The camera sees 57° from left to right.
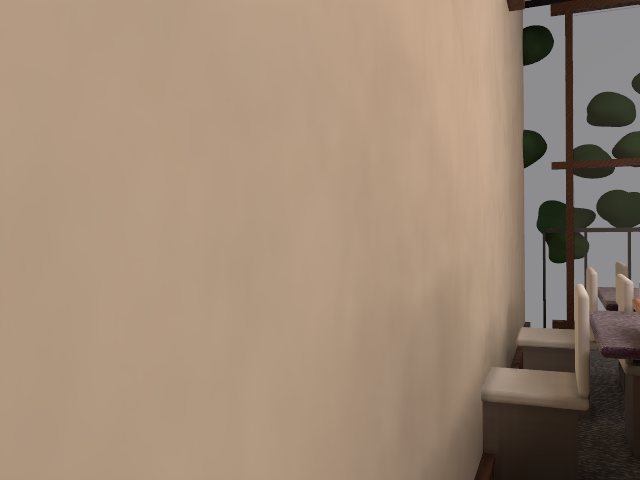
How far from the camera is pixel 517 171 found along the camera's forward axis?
471.8cm

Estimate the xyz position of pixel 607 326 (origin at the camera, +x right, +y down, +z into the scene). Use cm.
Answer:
(116.1, 34.9, 236.8)

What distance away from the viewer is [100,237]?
0.393 metres

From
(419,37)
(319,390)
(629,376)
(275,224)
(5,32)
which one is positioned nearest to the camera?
(5,32)

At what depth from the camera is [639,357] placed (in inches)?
75.86

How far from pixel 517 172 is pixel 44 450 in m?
4.753

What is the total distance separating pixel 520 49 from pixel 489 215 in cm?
314.3

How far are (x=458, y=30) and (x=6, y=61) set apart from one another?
1.749 m

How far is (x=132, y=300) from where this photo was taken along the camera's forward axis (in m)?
0.423

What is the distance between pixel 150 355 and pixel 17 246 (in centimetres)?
14.4

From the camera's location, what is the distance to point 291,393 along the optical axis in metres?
0.675

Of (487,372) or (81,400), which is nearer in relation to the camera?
(81,400)

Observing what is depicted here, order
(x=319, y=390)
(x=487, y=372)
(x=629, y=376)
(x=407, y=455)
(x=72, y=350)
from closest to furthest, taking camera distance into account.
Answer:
(x=72, y=350) → (x=319, y=390) → (x=407, y=455) → (x=487, y=372) → (x=629, y=376)

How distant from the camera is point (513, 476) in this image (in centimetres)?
236.9

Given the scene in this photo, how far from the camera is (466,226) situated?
200.6cm

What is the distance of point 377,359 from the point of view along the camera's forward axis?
3.283ft

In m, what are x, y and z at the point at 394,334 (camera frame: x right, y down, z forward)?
(0.141, 0.178, 1.107)

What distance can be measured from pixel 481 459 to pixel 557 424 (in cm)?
32.8

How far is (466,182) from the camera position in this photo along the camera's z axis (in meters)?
2.012

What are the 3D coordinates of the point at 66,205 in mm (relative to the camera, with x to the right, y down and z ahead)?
(-158, -22, 366)

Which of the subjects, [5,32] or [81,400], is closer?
[5,32]

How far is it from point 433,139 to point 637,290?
283.6cm

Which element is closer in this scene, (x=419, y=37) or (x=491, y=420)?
(x=419, y=37)
